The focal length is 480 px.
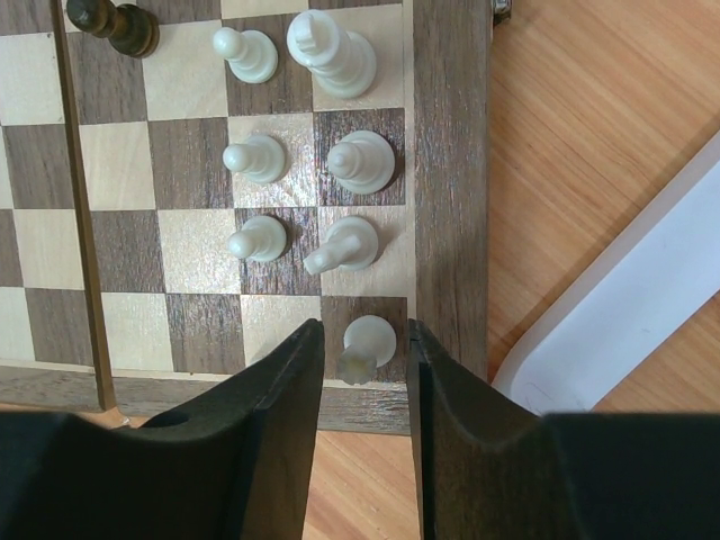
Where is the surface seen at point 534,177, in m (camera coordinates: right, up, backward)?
(0.063, 0.033, -0.170)

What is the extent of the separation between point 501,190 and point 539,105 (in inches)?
1.25

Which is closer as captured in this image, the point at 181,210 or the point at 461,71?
the point at 461,71

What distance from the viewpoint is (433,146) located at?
0.151m

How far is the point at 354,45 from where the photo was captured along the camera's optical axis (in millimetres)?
137

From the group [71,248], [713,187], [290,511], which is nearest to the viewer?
[290,511]

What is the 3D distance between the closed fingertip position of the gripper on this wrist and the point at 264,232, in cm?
4.7

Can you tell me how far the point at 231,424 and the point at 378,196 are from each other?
0.103 m

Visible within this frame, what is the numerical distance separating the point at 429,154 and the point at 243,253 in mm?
68

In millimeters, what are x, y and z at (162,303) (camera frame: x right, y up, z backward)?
(-73, -12, -183)

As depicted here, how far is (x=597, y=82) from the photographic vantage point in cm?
15.9

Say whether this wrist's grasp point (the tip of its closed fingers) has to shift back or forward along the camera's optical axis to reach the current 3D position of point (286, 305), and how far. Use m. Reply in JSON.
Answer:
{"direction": "forward", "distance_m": 0.023}

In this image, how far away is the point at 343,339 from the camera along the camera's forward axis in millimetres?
171

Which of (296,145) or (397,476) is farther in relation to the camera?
(397,476)

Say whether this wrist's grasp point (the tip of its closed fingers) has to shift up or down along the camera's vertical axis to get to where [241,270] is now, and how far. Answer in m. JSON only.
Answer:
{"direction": "up", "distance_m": 0.018}

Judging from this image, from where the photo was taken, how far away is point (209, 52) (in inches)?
6.35

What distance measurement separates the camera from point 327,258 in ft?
0.442

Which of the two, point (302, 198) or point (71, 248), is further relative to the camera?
point (71, 248)

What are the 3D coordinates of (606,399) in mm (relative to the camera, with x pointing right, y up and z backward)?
(93, -49, -178)

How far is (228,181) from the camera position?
169 mm

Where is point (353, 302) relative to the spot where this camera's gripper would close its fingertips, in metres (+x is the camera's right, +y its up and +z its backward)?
(-0.003, 0.008, -0.018)

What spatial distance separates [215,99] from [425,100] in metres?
0.070

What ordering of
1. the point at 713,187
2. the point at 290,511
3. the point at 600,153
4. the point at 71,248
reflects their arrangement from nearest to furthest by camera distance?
the point at 290,511 < the point at 713,187 < the point at 600,153 < the point at 71,248

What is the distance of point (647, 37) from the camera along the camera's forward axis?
6.04 inches

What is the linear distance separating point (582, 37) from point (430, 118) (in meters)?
0.061

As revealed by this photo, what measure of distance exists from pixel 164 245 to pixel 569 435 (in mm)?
170

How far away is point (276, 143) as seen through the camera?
0.158 m
